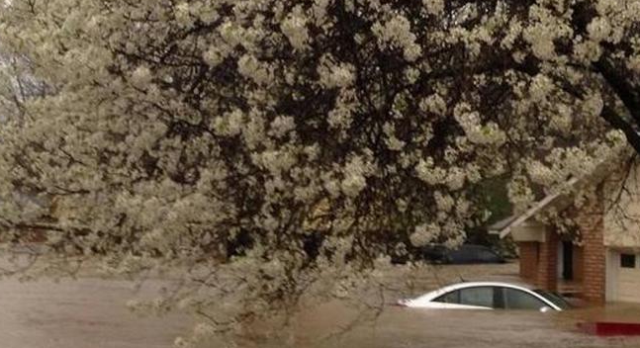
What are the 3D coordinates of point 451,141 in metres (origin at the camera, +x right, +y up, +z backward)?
(0.90, 0.22, -9.66)

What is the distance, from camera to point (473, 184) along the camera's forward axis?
10.1m

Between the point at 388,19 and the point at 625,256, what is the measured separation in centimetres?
2366

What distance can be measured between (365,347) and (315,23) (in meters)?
11.9

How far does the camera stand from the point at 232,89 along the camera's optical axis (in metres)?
10.2

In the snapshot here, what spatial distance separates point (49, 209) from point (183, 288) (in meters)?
1.46

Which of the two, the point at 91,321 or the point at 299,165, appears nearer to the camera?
the point at 299,165

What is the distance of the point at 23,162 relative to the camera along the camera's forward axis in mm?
12021

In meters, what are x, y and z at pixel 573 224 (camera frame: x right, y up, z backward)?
(2.88, -0.58, -16.03)

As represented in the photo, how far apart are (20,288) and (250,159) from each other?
28.5m

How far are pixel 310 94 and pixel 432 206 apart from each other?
1.17 m

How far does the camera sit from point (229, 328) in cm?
1094

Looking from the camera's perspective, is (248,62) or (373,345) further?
(373,345)

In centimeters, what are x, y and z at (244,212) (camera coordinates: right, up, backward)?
(-56, -28, -1039)

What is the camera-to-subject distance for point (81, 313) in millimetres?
28286

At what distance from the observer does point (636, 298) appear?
3135cm

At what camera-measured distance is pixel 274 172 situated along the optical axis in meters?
9.60

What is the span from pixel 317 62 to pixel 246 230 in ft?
5.13

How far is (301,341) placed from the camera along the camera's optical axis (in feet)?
65.7

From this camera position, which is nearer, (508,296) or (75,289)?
(508,296)

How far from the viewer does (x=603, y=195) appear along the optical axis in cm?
1455

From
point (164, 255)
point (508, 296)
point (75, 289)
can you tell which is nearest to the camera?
point (164, 255)

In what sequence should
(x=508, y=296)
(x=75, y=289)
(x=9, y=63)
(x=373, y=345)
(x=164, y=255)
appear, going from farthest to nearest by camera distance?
(x=75, y=289) → (x=508, y=296) → (x=373, y=345) → (x=9, y=63) → (x=164, y=255)
